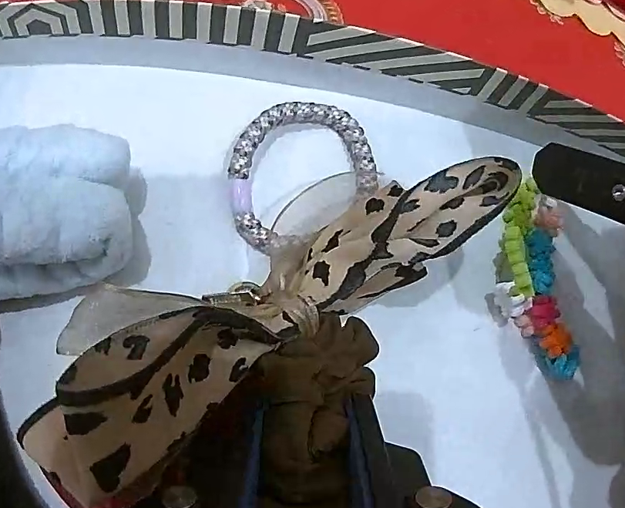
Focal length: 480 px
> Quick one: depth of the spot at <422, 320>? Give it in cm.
Looks like 16.1 cm.
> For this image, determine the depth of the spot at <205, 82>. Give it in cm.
It's about 17.4 cm away.
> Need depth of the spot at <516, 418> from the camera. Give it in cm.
Its depth is about 15.7 cm.
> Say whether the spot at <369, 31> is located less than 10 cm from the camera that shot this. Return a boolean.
False
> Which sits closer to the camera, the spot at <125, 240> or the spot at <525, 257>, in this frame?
The spot at <125, 240> is nearer.
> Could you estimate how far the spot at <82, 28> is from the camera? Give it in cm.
Its depth is about 15.0 cm.
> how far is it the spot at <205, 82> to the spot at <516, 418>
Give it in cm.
17.3 cm or so.
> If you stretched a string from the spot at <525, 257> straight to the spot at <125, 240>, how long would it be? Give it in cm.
I'd say 14.3 cm.
